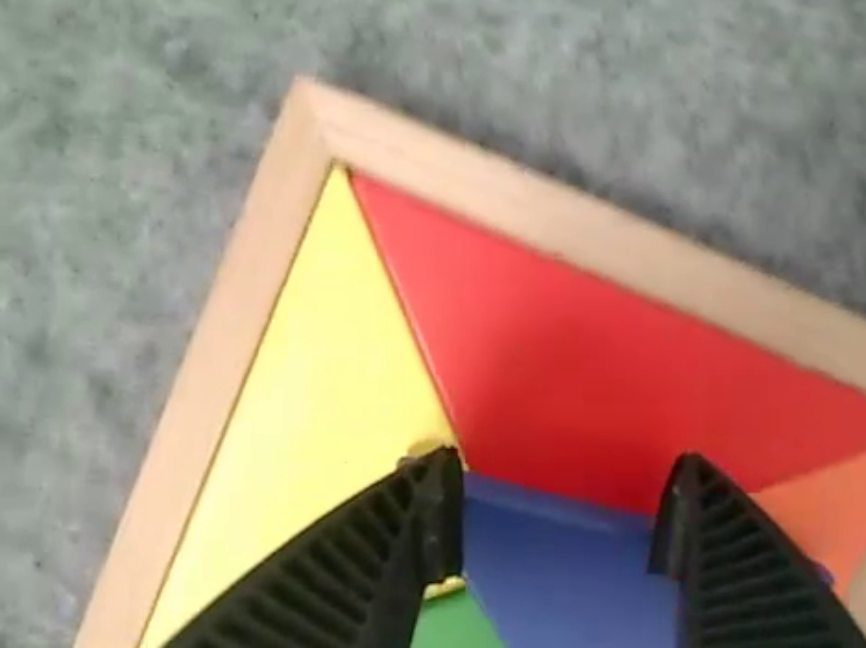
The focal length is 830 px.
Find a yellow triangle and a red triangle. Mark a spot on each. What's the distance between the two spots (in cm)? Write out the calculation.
Yellow triangle: pixel (336, 401), depth ≈ 13.1 cm
Red triangle: pixel (575, 381), depth ≈ 13.0 cm
Difference in the image plane ≈ 3.7 cm
Depth difference = 13.1 - 13.0 = 0.1 cm
Straight-line distance = √(difference in the image plane² + depth difference²) = √(3.7² + 0.1²) = 3.7 cm
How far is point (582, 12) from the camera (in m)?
0.13
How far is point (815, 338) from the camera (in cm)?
12.9
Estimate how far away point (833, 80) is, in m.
0.13
